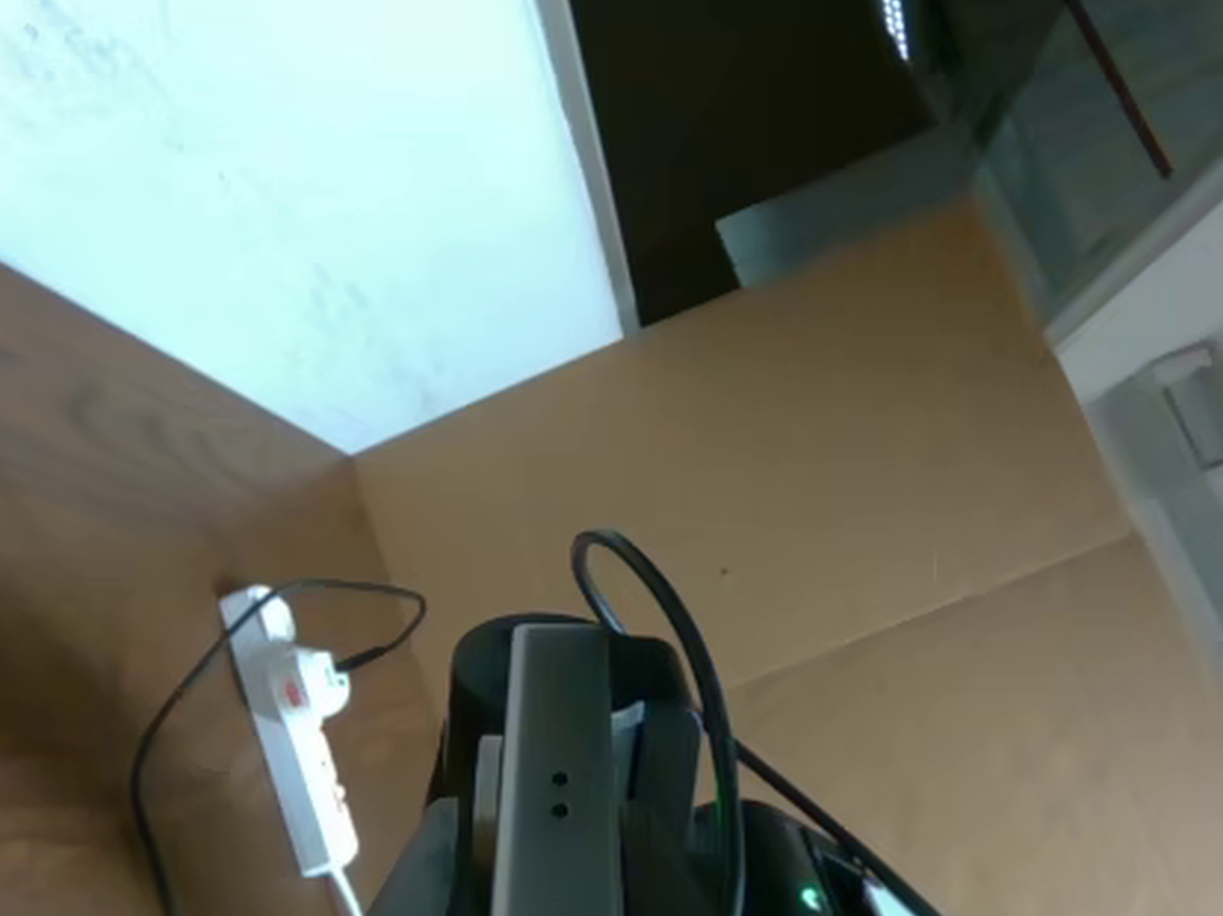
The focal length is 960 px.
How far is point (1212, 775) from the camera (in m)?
0.94
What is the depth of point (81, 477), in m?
0.58
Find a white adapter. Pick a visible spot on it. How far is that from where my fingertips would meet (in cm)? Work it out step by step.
Where the fingertips would meet: pixel (560, 852), depth ≈ 9.5 cm
White adapter: pixel (296, 689), depth ≈ 65.8 cm
Ahead = object depth - fingertip depth = 65.8 - 9.5 = 56.3 cm
Right of the fingertips ≈ -18.6 cm
Down from the fingertips ≈ 8.8 cm
Straight-line distance = √(ahead² + right² + down²) = √(56.3² + (-18.6)² + 8.8²) = 59.9 cm
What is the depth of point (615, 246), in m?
0.88
